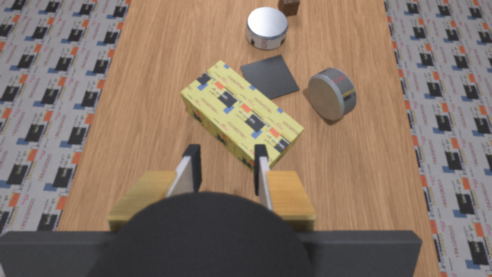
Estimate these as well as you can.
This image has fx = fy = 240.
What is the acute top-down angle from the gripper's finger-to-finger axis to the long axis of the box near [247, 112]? Roughly 44 degrees.
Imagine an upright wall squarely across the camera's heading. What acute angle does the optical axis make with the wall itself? Roughly 22 degrees.
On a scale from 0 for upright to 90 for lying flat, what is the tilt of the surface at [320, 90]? Roughly 0 degrees.
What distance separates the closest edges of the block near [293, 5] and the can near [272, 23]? Roughly 0.8 in.
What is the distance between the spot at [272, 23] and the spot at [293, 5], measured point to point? Roughly 3.0 in.
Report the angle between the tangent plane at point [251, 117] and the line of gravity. Roughly 90 degrees.
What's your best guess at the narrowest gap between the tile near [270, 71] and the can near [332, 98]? Roughly 0.8 in.
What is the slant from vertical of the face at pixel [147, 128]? Roughly 90 degrees.
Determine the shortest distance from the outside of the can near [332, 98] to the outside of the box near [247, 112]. Roughly 2.9 in.
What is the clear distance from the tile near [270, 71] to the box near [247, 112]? Roughly 0.5 in.
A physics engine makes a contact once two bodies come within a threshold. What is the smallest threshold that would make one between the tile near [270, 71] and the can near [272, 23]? Roughly 0.7 in.
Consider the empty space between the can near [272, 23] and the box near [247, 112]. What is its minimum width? Roughly 4.3 in.
